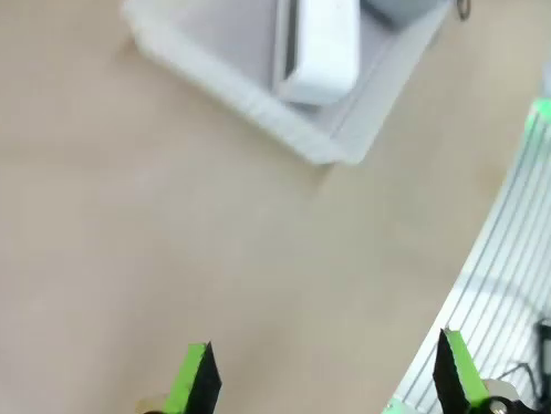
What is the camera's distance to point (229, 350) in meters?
0.329

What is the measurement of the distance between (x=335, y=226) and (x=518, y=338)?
51.2 centimetres

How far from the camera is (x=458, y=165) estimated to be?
1.377 feet

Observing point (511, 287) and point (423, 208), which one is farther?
point (511, 287)

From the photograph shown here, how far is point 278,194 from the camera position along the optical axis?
355mm

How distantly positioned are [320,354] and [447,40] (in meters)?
0.393

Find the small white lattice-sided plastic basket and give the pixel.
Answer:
(218, 79)

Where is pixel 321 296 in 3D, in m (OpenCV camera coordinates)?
(0.042, 0.082, 0.358)

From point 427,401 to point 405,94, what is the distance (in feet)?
1.494

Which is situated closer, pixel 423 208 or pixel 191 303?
pixel 191 303

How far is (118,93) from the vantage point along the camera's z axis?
12.68 inches

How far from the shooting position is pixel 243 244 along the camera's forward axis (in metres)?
0.342

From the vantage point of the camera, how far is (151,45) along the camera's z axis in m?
0.317

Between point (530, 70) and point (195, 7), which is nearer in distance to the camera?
point (195, 7)

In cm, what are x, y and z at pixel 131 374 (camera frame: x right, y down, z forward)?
(-12.4, 13.9, 30.3)

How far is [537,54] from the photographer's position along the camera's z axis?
1.604 feet

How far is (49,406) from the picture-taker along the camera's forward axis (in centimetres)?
27.7

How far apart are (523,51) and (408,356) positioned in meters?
0.461
